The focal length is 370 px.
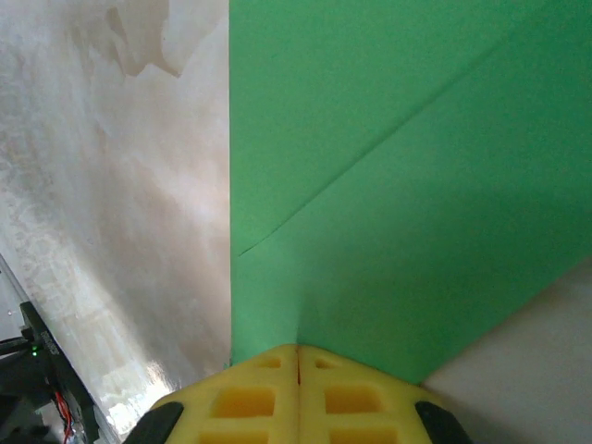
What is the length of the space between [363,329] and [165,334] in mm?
109

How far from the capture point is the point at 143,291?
16.0cm

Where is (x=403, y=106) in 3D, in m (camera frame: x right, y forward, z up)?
(0.017, 0.058, 0.019)

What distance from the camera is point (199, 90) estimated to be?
3.73 inches

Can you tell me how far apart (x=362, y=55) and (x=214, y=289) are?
8.3 cm

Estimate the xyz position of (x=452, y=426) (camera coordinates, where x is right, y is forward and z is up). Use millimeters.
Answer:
(25, 57, -32)

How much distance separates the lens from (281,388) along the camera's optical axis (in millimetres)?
68

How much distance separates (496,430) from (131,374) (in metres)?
0.201

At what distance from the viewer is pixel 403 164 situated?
60 mm

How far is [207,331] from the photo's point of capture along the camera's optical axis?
0.417 ft

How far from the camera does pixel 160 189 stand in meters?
0.124

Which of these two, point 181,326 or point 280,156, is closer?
point 280,156

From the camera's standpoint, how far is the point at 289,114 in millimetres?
74

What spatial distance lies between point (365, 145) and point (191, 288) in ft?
0.287

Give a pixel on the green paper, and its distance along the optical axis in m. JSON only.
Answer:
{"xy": [398, 185], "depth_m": 0.062}

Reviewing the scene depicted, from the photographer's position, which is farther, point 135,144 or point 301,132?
point 135,144

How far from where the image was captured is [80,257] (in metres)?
0.220

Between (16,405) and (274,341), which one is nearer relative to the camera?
(274,341)
